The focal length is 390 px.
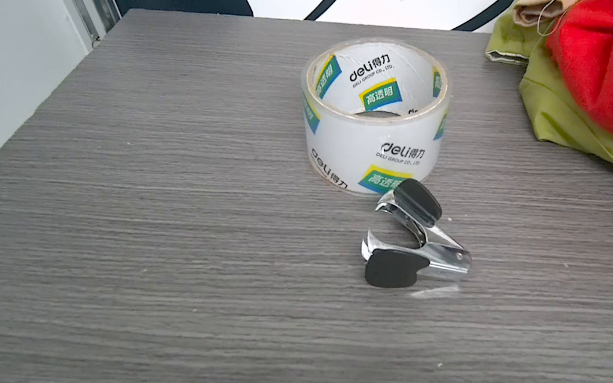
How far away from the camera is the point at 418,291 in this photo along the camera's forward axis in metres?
0.187

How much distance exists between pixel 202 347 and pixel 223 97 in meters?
0.202

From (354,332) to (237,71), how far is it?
0.827ft

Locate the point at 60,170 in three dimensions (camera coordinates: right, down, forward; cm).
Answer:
(-15.3, -1.0, 28.1)

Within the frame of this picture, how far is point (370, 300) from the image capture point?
0.186 metres

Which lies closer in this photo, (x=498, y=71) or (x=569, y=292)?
(x=569, y=292)

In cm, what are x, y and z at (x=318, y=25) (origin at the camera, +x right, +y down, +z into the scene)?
(1.7, -15.4, 41.6)

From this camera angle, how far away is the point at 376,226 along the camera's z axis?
220mm

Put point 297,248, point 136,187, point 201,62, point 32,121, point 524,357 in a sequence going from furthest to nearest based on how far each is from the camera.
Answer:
point 201,62
point 32,121
point 136,187
point 297,248
point 524,357

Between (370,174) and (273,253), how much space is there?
0.228ft

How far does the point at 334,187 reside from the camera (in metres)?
0.246

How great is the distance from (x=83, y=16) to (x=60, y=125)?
18.6 centimetres

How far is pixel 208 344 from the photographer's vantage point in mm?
179

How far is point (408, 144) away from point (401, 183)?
21 mm

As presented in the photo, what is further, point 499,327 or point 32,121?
point 32,121

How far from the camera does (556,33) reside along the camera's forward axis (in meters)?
0.248

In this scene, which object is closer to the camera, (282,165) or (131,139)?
(282,165)

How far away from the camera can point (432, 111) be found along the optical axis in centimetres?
20.8

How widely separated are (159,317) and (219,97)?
185mm

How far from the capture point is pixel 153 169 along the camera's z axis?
0.275m

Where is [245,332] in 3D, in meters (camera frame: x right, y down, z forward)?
(-0.027, 0.062, 0.182)

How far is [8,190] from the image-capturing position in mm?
271

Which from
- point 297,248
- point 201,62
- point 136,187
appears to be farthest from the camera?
point 201,62
